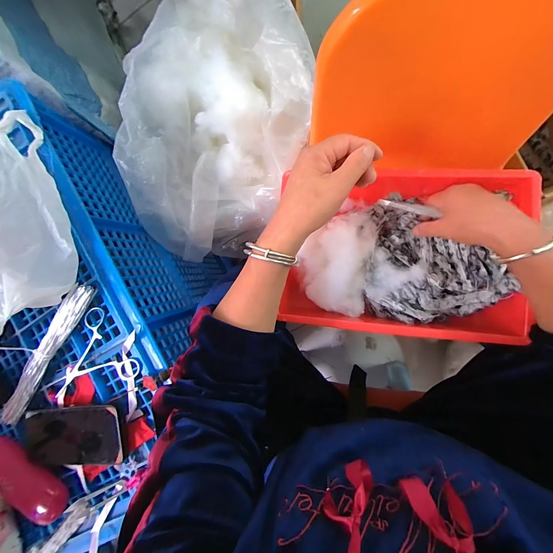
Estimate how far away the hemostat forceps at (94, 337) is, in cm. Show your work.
Edges: (98, 307), (62, 405)
Real size ≈ 14.8 cm
Apparent size = √((98 - 62)² + (405 - 307)²) = 104 px
Focal length ≈ 270 px
Distance from the camera = focal length × real size / apparent size = 270 × 14.8 / 104 = 38.4 cm
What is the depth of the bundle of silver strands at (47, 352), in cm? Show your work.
Edges: (86, 285), (2, 424)
Real size ≈ 22.9 cm
Apparent size = √((86 - 2)² + (424 - 285)²) = 162 px
Distance from the camera = focal length × real size / apparent size = 270 × 22.9 / 162 = 38.2 cm
